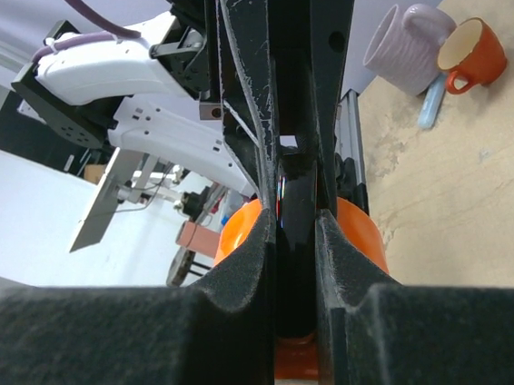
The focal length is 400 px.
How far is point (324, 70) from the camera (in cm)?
16.7
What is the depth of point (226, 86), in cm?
19.5
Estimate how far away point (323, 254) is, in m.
0.098
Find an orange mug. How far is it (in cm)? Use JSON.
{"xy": [471, 54], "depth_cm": 40.3}
